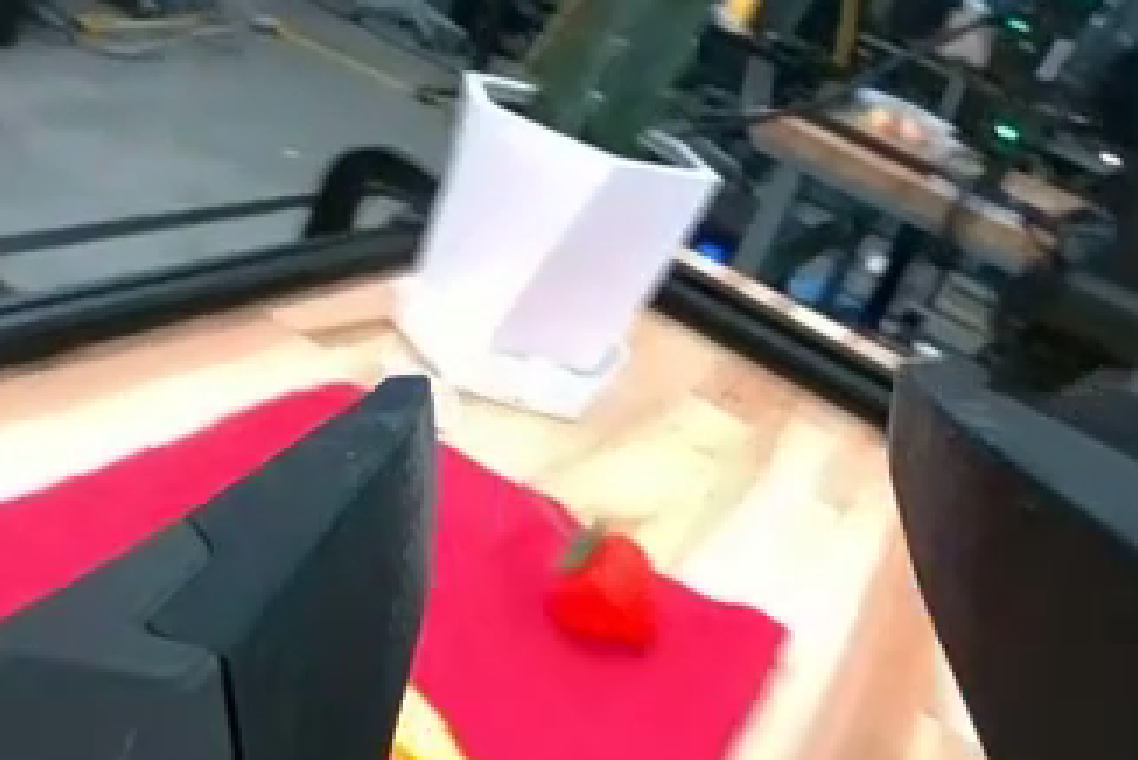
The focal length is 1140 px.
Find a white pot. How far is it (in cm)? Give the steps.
Location: (561, 222)
Edges: (490, 396), (586, 144)
Apparent span = sqrt((586 - 490)^2 + (396 - 144)^2) = 270 px
Actual span ≈ 14.0 cm
Distance from the camera = focal length * actual span / apparent span = 1140 * 14.0 / 270 = 59.1 cm
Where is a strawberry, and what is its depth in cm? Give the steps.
Location: (600, 593)
Edges: (597, 638), (618, 535)
Apparent span = sqrt((618 - 597)^2 + (638 - 535)^2) = 105 px
Actual span ≈ 3.7 cm
Distance from the camera = focal length * actual span / apparent span = 1140 * 3.7 / 105 = 40.2 cm
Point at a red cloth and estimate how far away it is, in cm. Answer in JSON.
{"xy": [593, 730], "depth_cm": 37.6}
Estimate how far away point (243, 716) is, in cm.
6.1
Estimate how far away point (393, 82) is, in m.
4.653
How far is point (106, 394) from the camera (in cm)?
45.4
